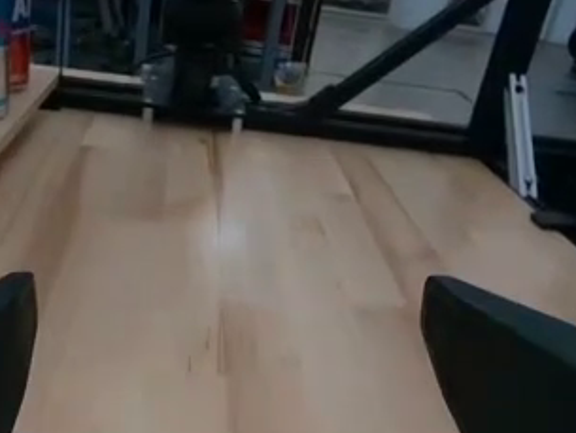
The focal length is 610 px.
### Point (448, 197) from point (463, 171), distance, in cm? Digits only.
10.2

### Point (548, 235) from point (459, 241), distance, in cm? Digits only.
10.9

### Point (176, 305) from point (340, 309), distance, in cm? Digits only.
11.4

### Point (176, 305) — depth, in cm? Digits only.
39.4

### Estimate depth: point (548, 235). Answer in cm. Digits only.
62.7

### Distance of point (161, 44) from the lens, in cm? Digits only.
69.9

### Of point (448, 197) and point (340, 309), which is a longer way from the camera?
point (448, 197)

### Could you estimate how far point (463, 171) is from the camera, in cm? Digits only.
75.6

